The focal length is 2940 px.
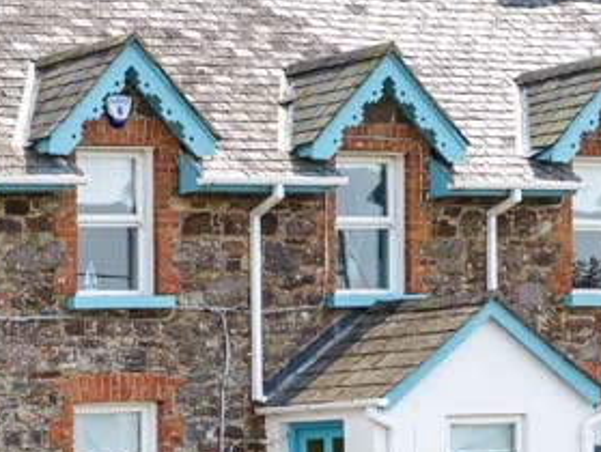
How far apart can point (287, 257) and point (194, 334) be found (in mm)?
1323

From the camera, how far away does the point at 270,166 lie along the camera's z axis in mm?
29234

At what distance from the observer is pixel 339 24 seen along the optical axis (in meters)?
32.2

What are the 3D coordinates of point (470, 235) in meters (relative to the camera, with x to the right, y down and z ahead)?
(1.77, 0.10, 30.68)

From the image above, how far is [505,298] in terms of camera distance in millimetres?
30817

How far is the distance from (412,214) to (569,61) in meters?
3.45

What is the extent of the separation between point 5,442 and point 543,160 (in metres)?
6.76

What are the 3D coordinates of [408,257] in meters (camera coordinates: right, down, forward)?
(1.11, 0.32, 30.36)

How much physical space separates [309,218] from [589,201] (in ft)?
11.7

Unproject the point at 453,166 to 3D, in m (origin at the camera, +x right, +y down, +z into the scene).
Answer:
(1.57, -0.61, 30.21)

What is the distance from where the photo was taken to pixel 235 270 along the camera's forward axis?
1154 inches

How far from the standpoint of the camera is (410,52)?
32001 millimetres

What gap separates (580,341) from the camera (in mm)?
31241

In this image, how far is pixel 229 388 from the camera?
29195 mm

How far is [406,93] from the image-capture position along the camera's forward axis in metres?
29.8

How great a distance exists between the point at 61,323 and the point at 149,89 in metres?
2.41

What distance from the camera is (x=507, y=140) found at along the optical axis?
3111 cm

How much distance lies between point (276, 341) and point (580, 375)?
10.2ft
